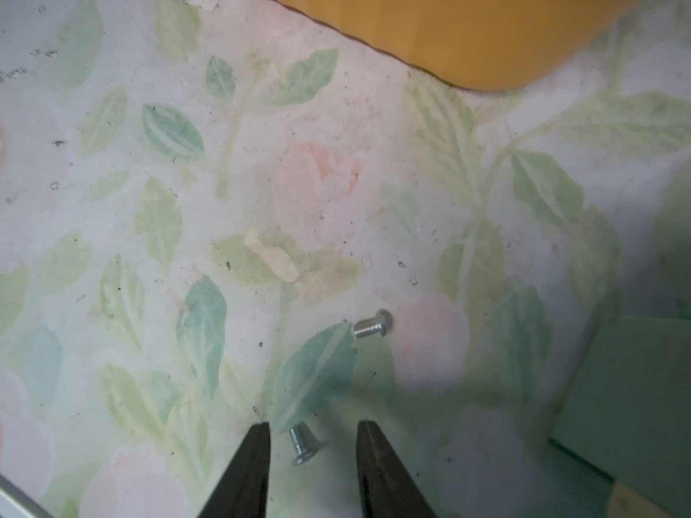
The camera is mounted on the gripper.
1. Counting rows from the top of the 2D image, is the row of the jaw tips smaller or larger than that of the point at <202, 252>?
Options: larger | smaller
larger
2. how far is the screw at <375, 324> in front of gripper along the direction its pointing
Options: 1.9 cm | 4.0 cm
4.0 cm
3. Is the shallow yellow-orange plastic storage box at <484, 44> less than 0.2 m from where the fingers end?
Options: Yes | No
Yes
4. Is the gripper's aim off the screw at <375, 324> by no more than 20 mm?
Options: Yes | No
No
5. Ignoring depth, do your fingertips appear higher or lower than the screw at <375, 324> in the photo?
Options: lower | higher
lower
